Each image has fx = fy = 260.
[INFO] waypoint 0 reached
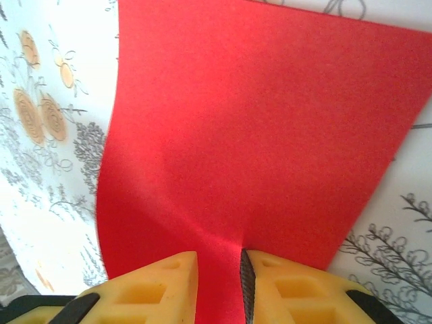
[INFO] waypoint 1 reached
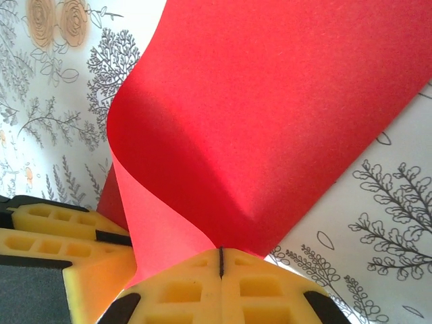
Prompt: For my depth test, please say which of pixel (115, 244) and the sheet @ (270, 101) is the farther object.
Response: pixel (115, 244)

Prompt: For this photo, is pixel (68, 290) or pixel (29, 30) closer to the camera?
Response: pixel (68, 290)

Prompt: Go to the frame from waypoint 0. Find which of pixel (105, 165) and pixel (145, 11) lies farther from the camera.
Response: pixel (105, 165)

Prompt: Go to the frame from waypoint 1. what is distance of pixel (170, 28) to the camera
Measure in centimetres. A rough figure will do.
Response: approx. 10 cm

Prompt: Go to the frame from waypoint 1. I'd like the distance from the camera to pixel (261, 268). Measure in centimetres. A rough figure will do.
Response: approx. 7 cm

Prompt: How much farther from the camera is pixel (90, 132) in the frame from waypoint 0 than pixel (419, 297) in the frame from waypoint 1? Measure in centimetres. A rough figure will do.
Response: 6 cm

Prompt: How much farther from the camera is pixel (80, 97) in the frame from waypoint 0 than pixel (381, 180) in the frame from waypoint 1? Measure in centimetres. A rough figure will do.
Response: 5 cm

